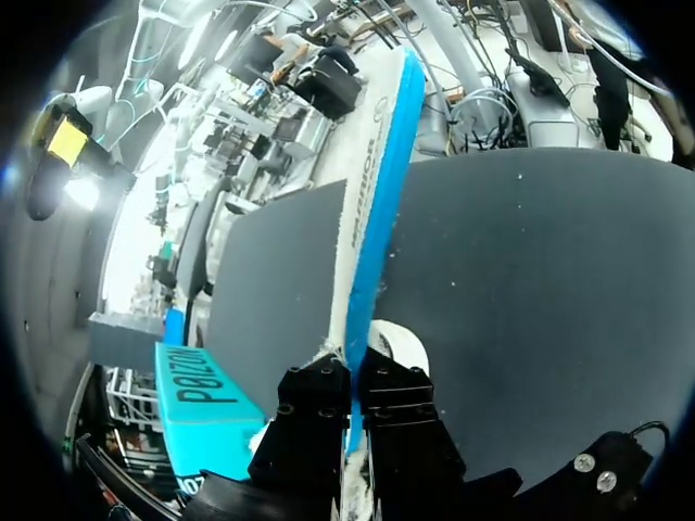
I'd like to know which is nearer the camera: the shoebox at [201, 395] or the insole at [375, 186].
The insole, by the look of it.
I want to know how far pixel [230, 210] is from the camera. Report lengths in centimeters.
Maybe 116.6 centimeters.
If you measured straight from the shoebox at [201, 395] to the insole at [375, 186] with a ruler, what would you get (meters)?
Straight line: 0.394 meters.
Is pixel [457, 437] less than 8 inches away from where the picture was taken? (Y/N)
Y
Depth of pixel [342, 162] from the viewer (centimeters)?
It's 161.6 centimeters away.
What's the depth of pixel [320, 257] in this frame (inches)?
Its depth is about 10.9 inches.
